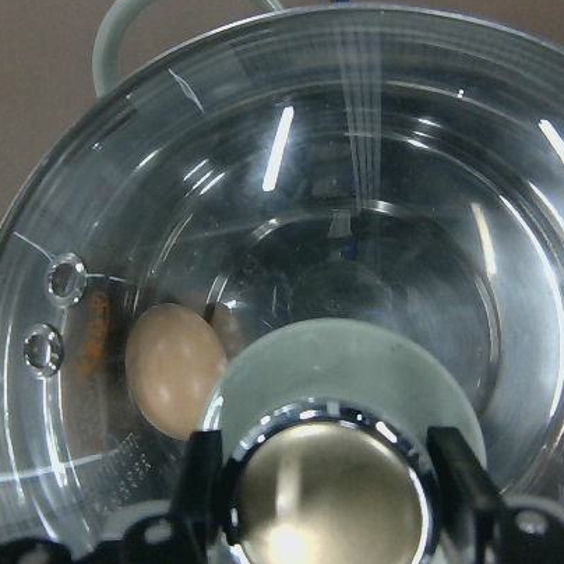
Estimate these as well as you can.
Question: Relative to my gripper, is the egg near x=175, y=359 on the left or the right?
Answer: left

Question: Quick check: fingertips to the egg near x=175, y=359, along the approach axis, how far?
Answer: 10.0 centimetres

